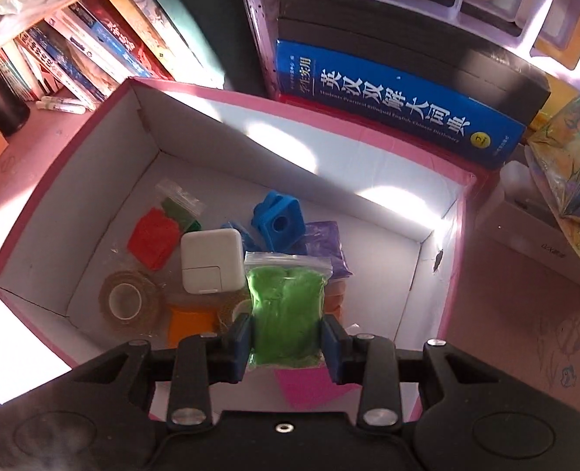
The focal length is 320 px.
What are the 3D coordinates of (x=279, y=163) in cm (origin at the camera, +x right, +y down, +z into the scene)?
(-0.9, -5.9, 26.4)

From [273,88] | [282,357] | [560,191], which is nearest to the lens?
[282,357]

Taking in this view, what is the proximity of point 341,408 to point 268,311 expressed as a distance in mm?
142

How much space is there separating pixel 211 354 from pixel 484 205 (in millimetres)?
282

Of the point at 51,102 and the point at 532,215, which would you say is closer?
the point at 532,215

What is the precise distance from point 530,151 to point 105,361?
1.178 feet

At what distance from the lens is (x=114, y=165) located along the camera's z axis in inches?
10.39

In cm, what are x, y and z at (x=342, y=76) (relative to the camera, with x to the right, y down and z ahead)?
(4.3, -12.9, 23.9)

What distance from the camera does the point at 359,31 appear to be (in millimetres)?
203

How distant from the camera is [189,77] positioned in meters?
0.296

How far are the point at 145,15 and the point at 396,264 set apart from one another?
332mm

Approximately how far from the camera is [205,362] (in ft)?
0.249

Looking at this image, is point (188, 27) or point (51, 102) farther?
point (51, 102)

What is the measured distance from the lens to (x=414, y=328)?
210 millimetres

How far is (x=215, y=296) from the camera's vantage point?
0.237 meters

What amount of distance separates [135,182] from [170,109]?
0.308 feet

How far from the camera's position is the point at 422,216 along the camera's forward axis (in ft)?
0.801

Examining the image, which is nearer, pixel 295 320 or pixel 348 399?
pixel 295 320

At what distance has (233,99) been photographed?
0.713ft

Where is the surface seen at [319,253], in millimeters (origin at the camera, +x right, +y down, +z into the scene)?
(23, 14, 252)

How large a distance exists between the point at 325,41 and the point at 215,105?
0.098 m

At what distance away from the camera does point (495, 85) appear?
0.606ft

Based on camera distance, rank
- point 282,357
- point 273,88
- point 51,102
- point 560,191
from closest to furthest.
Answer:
point 282,357
point 560,191
point 273,88
point 51,102
